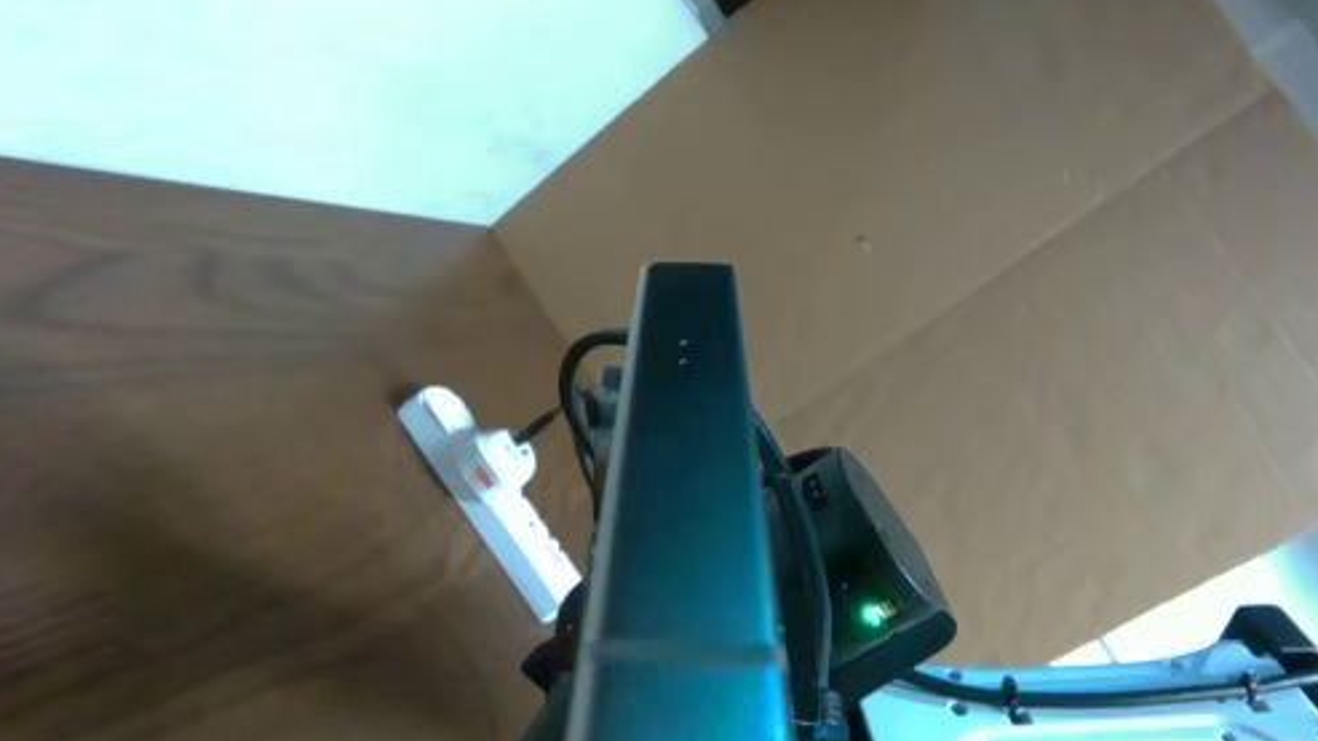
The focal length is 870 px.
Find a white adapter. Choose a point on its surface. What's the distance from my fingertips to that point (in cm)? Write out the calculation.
Where the fingertips would meet: at (656, 723), depth: about 9.5 cm
White adapter: at (482, 466), depth: about 65.6 cm
Ahead = object depth - fingertip depth = 65.6 - 9.5 = 56.1 cm
Right of the fingertips: about -13.7 cm
Down from the fingertips: about 0.5 cm
Straight-line distance = sqrt(ahead^2 + right^2 + down^2) = sqrt(56.1^2 + (-13.7)^2 + 0.5^2) = 57.8 cm
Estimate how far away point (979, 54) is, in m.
0.904
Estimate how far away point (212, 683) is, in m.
0.410
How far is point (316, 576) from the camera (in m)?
0.509
